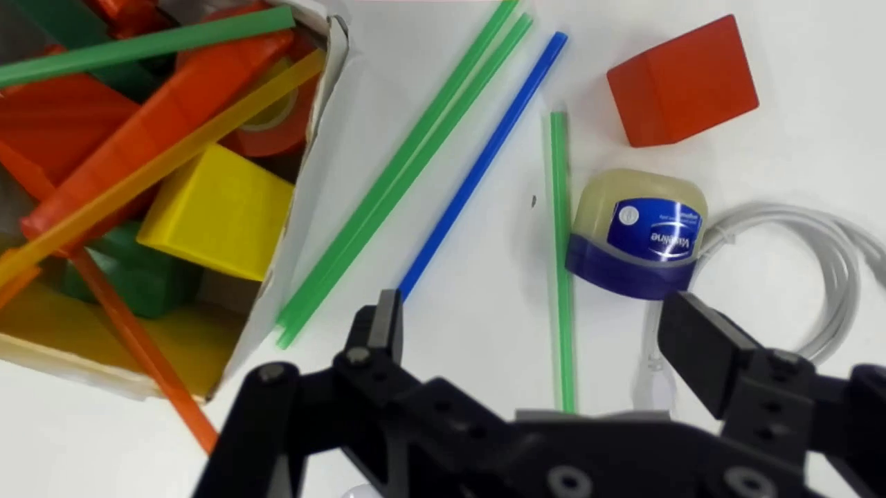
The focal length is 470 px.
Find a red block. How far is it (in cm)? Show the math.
Location: (692, 83)
Endpoints: (665, 42), (703, 131)
Size in the image = sqrt((703 - 665)^2 + (131 - 42)^2) = 97 px
Physical size ≈ 4.9 cm
Depth = focal length * physical size / size in the image = 470 * 4.9 / 97 = 23.7 cm
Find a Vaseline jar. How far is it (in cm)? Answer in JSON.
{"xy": [640, 236], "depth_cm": 26.0}
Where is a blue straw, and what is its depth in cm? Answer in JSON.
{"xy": [477, 173], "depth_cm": 29.1}
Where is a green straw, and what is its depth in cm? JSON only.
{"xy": [561, 312], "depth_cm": 31.0}
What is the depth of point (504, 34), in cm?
27.9
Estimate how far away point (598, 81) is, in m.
0.29
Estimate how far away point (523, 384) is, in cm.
31.8
